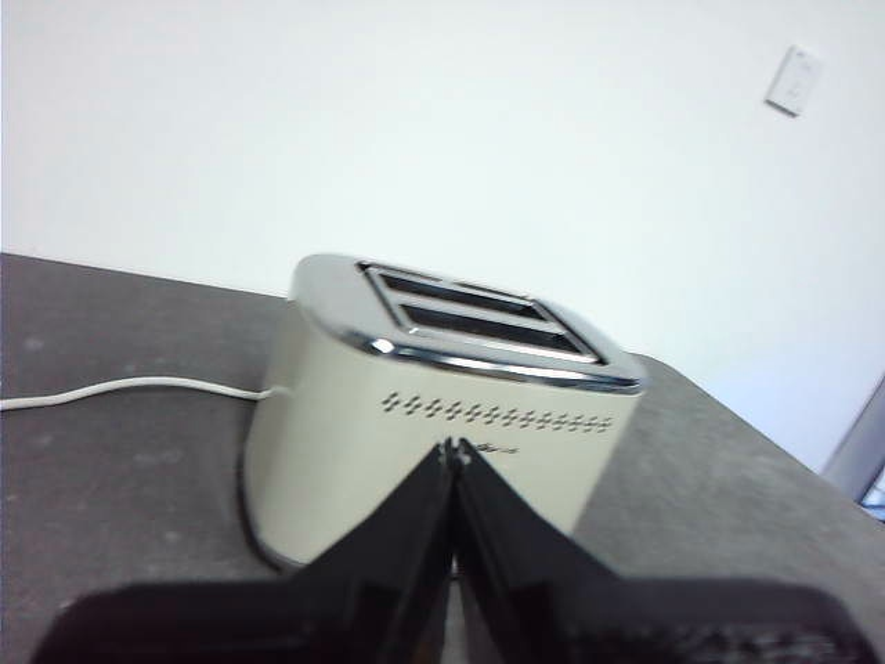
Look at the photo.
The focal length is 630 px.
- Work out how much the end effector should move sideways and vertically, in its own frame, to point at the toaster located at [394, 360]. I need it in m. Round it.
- The gripper should go 0.03 m to the left and 0.06 m down.
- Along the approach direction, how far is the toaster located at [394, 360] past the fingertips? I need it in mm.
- 202 mm from the fingertips.
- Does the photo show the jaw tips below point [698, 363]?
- Yes.
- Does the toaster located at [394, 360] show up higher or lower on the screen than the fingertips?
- In the image, the toaster located at [394, 360] appears higher than the fingertips.
